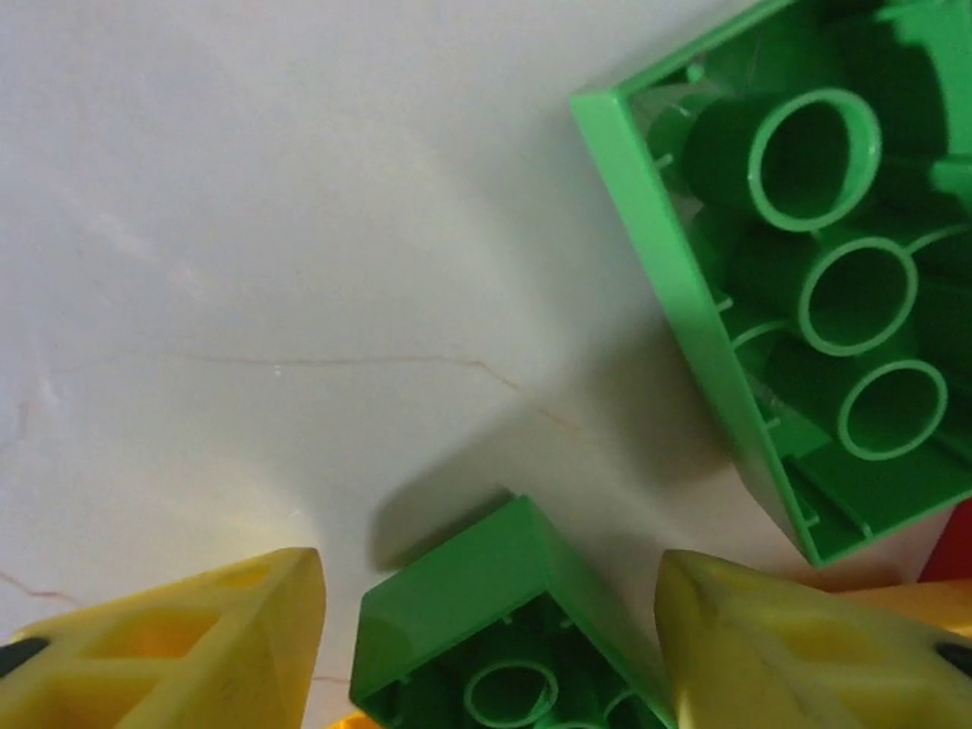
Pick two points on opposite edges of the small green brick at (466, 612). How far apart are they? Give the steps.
Real size ≈ 4.0 cm
Opposite edges: (360, 612), (621, 612)
Size in pixels = 621 - 360 = 261 px
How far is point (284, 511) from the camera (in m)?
0.09
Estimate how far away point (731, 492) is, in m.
0.10
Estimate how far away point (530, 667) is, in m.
0.08
